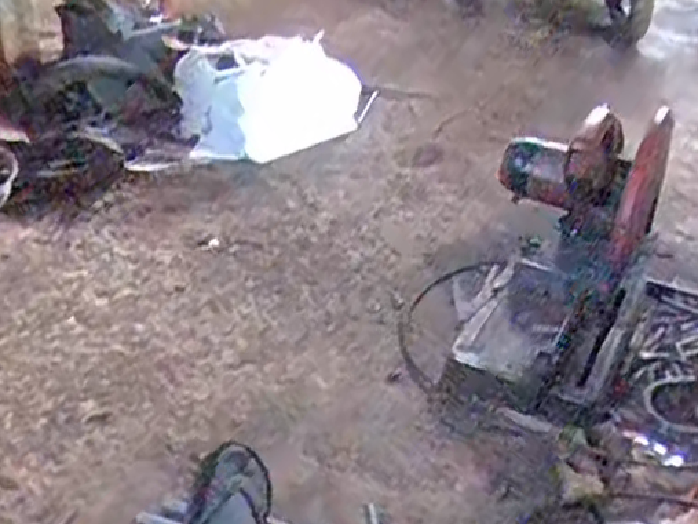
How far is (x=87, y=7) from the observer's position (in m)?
2.408

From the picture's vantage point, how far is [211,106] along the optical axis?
2147mm

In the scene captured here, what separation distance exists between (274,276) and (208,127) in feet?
1.992

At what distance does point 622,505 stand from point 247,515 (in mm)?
534

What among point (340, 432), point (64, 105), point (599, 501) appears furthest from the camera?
point (64, 105)

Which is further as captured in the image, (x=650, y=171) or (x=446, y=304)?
(x=446, y=304)

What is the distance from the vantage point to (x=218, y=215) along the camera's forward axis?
1.901 meters

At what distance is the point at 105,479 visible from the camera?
1260 mm

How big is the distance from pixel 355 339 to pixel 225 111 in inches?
32.24

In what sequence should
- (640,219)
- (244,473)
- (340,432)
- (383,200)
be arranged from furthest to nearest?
(383,200)
(640,219)
(340,432)
(244,473)

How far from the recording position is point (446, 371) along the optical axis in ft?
4.937

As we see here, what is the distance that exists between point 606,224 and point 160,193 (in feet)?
3.187

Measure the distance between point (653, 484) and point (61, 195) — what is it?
4.226 feet

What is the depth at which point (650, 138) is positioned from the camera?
1.338 meters

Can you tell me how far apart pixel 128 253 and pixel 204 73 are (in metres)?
0.575

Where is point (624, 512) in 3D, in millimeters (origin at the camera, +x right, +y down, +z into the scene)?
(386, 351, 1219)

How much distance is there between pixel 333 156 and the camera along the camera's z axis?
2229 mm

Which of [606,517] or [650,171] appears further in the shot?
[650,171]

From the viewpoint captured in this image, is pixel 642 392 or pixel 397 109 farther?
pixel 397 109

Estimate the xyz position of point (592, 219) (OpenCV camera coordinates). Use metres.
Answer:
(0.426, -0.073, 1.521)

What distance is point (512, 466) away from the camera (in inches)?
50.89

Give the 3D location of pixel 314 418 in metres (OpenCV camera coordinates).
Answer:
(-0.054, 0.245, 1.383)

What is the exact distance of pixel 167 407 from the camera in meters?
1.407
